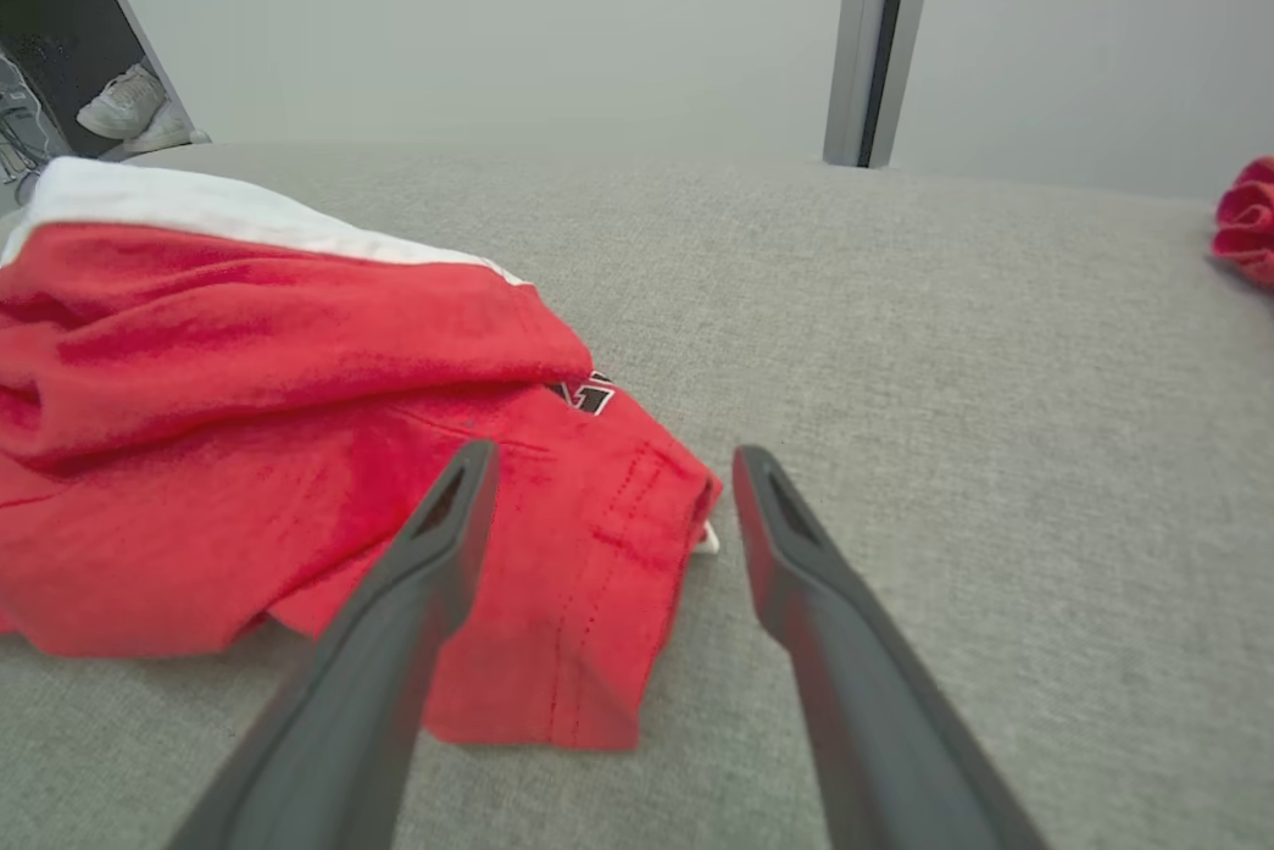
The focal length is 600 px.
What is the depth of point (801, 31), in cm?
52.0
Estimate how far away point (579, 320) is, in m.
0.225
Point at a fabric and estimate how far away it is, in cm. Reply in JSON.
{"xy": [1083, 450], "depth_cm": 16.2}
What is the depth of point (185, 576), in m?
0.129
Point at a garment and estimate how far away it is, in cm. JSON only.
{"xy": [227, 371], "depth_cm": 13.5}
